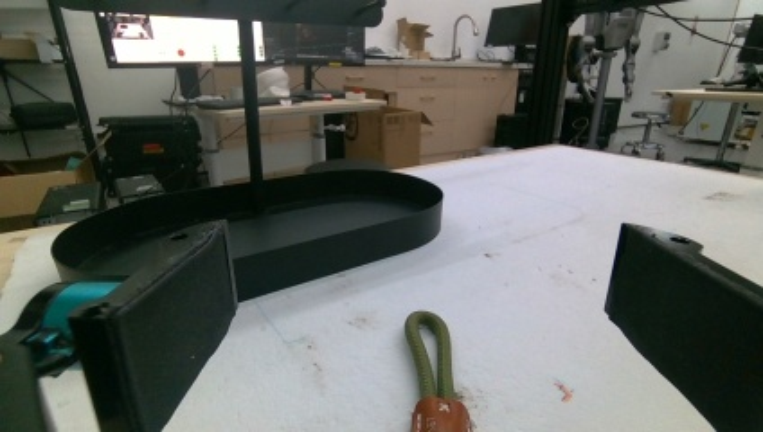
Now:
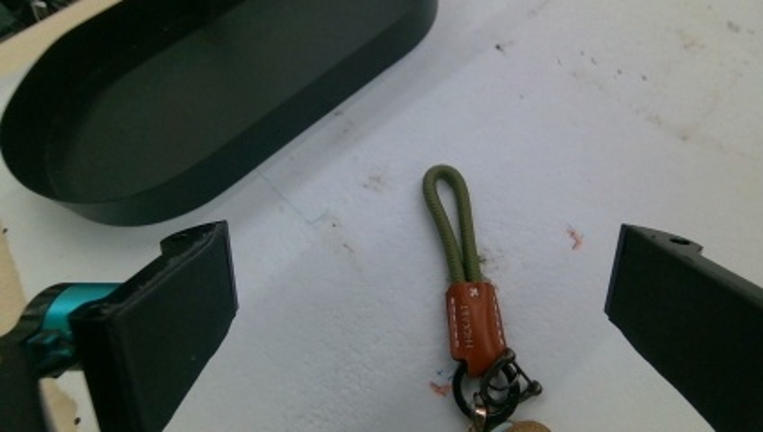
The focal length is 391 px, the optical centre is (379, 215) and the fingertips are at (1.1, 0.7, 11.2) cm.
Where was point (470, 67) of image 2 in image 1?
[462, 263]
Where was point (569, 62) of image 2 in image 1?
[549, 269]
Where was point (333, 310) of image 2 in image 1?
[279, 420]
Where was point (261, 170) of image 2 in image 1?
[258, 300]
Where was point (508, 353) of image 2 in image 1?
out of view
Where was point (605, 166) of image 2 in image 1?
[589, 337]
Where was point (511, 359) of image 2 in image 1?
out of view
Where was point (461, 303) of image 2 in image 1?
[428, 415]
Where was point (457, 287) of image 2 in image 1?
[426, 401]
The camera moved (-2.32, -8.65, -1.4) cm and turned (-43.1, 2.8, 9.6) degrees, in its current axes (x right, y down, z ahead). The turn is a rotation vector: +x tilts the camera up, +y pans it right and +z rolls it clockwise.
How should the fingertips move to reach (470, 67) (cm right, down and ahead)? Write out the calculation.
Same point in image 1: (462, 263)
Lens distortion: small
Without the rotation = (462, 263) rotated by (43.1, -2.8, -9.6) degrees = (438, -86)
Shift in y = -86 − 67 = -153 px
Pixels from centre = -86 − 215 = -301 px
Depth = (focal length × move down − pixels from centre × move ahead) ÷ shift = (391 × (-8.65) − (-301) × (-1.4)) ÷ (-153) = (-3382.15 − 421.4) ÷ (-153) = -3803.55 ÷ (-153) = 24.9 cm
Right of the camera = (x − centre x) × depth ÷ focal length = (470 − 379) × 24.9 ÷ 391 = 5.8 cm
Down from the camera = (y − centre y) × depth ÷ focal length = (67 − 215) × 24.9 ÷ 391 = -9.4 cm
From the fingertips = (right, down, depth) − fingertips = (5.8, -9.4, 24.9) − (1.1, 0.7, 11.2) = (4.7, -10.1, 13.7) cm
Between the fingers? no
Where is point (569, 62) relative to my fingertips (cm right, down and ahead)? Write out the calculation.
Same point in image 1: (549, 269)
Lens distortion: small
Without the rotation = (549, 269) rotated by (43.1, -2.8, -9.6) degrees = (543, -96)
Shift in y = -96 − 62 = -158 px
Pixels from centre = -96 − 215 = -311 px
Depth = (focal length × move down − pixels from centre × move ahead) ÷ shift = (391 × (-8.65) − (-311) × (-1.4)) ÷ (-158) = (-3382.15 − 435.4) ÷ (-158) = -3817.55 ÷ (-158) = 24.2 cm
Right of the camera ≈ 11.9 cm
Down from the camera ≈ -9.6 cm
From the fingertips = (right, down, depth) − fingertips = (11.9, -9.6, 24.2) − (1.1, 0.7, 11.2) = (10.8, -10.3, 13.0) cm
Between the fingers? no
